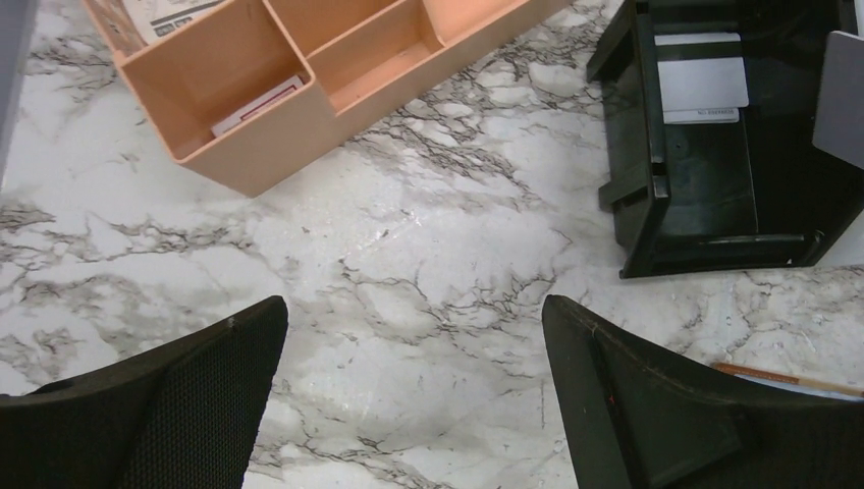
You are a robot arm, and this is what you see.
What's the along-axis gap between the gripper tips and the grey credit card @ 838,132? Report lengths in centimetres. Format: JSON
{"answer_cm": 8.7}
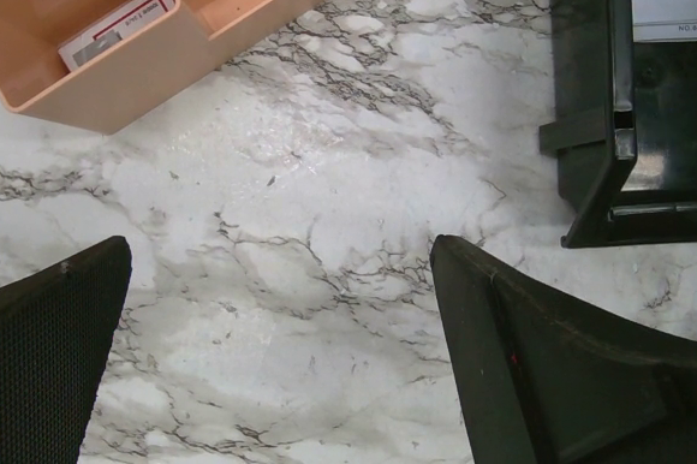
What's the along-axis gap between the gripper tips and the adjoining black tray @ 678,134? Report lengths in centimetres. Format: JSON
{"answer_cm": 11.3}
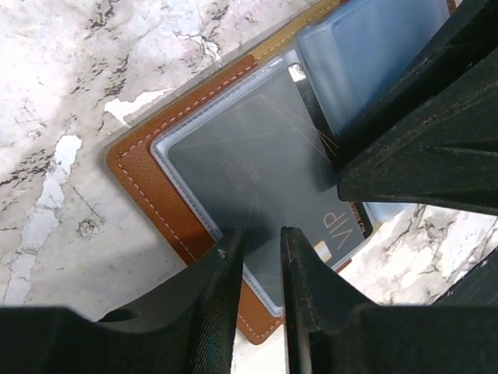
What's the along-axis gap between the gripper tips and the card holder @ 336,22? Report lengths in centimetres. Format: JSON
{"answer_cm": 5.6}
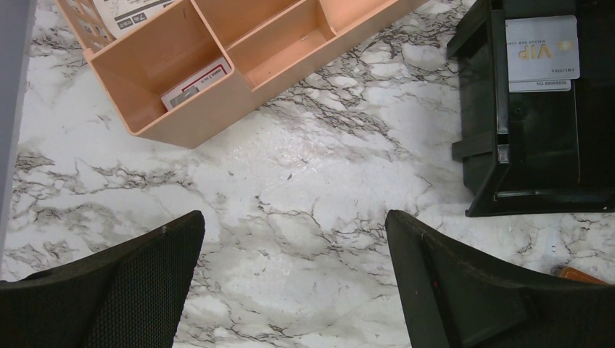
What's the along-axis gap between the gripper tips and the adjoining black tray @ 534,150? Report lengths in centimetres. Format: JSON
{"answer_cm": 11.2}
